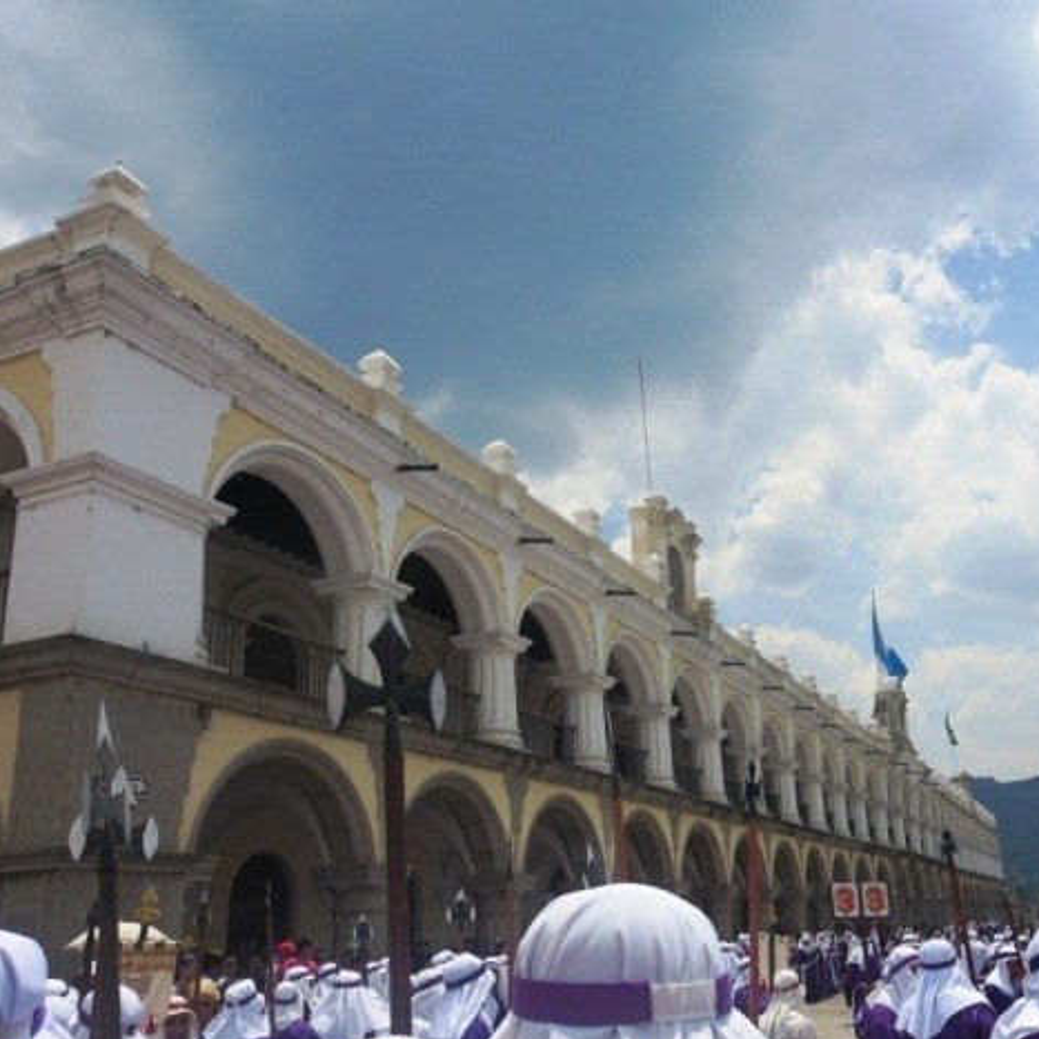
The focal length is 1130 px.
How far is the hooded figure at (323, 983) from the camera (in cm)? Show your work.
Endpoints: (331, 961), (311, 1010)
Real size ≈ 39.3 cm
Apparent size = √((331 - 311)² + (1010 - 961)²) = 53 px
Depth = focal length · real size / apparent size = 1130 · 39.3 / 53 = 837.9 cm
